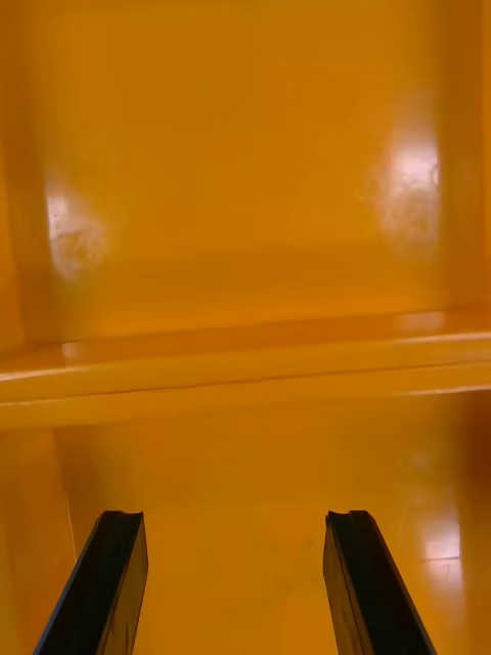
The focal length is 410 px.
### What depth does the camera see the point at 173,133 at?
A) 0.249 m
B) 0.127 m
A

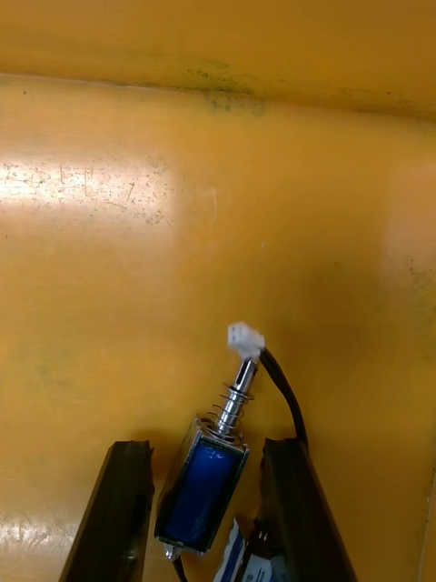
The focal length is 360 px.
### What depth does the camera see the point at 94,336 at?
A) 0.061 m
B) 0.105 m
B

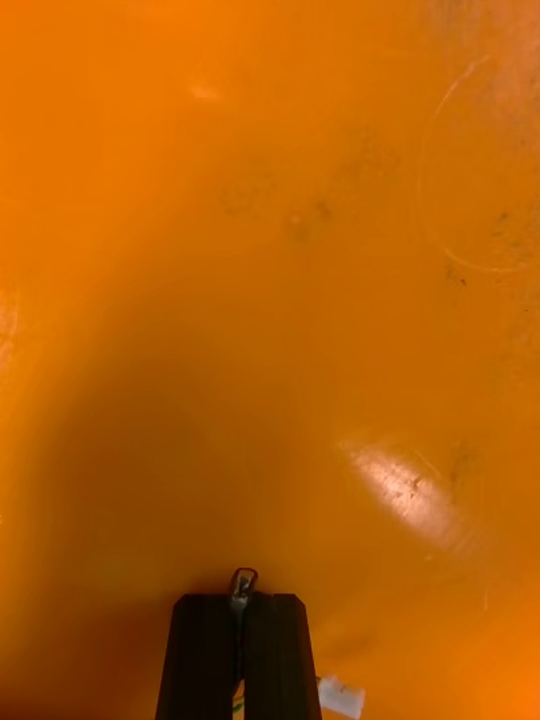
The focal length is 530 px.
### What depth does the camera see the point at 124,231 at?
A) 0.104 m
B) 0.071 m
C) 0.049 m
B

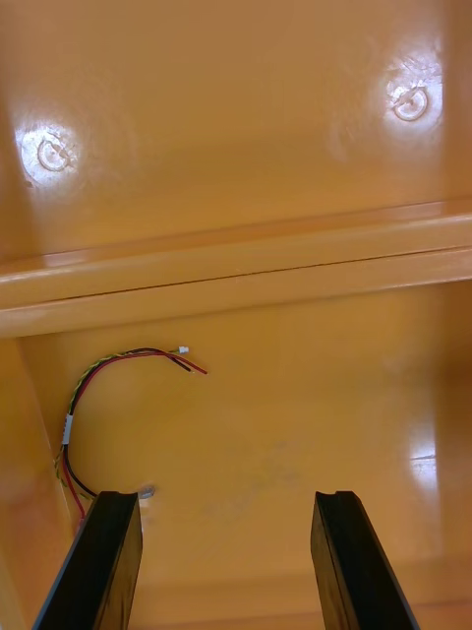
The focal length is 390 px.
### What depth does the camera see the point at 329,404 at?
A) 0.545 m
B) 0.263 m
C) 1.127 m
B

